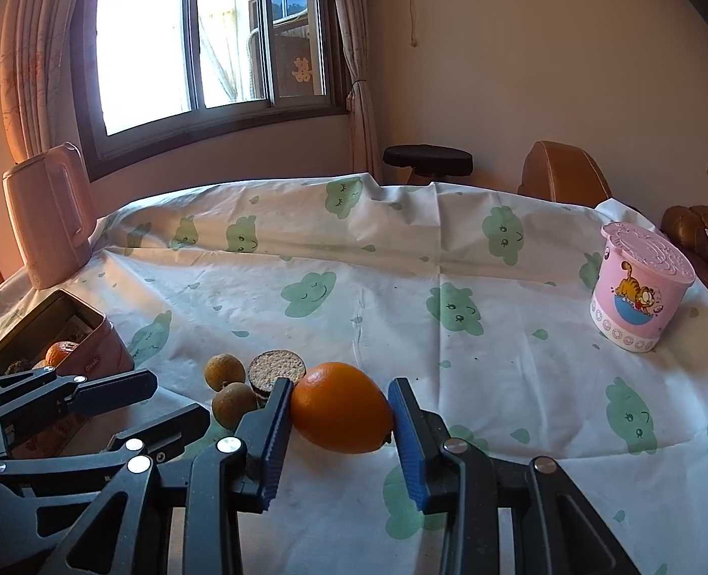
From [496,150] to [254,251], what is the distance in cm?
221.2

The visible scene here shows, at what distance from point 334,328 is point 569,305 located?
0.710 ft

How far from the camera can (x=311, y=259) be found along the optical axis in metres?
0.309

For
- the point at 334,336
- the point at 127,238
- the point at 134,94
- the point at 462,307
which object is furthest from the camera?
the point at 134,94

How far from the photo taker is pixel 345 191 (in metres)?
0.334

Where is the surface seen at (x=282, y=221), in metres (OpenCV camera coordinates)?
(-0.079, -0.073, 0.330)

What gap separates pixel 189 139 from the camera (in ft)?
3.725

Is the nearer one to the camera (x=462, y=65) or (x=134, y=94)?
(x=134, y=94)

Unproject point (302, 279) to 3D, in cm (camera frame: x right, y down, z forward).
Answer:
(-4.7, -0.7, 28.3)

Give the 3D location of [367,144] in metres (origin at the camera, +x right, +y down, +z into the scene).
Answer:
(0.105, -1.059, 2.116)

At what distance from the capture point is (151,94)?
95.8 centimetres

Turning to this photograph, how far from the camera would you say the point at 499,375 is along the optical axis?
0.179 metres

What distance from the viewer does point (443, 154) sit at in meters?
1.802

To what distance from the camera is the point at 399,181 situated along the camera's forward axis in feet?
7.371

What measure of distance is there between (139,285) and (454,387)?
1.061 feet

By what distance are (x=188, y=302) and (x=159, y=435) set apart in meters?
0.185

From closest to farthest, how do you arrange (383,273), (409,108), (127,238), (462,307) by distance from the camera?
(462,307)
(383,273)
(127,238)
(409,108)

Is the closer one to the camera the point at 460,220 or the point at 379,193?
the point at 460,220

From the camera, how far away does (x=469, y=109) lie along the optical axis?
6.180 ft

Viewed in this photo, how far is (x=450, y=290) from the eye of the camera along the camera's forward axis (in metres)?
0.261

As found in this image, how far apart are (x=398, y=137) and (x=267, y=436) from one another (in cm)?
254.0

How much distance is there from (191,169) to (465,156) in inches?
62.06

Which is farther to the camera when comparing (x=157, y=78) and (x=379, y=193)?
(x=157, y=78)
